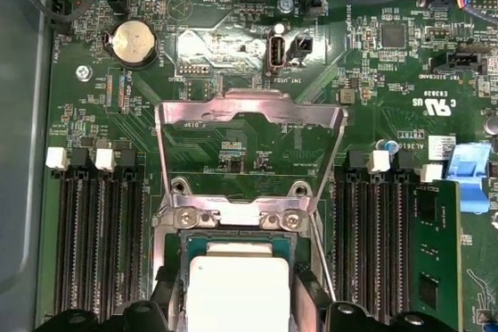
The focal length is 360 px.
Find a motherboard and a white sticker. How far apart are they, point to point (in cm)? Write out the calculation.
Motherboard: pixel (412, 69), depth ≈ 16.6 cm
White sticker: pixel (442, 145), depth ≈ 16.3 cm
Gap in the image plane ≈ 3.8 cm
Depth gap = 16.6 - 16.3 = 0.3 cm
Straight-line distance = √(gap in the image plane² + depth gap²) = √(3.8² + 0.3²) = 3.8 cm
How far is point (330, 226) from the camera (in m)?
0.158
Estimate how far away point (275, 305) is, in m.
0.147
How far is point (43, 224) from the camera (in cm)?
15.8
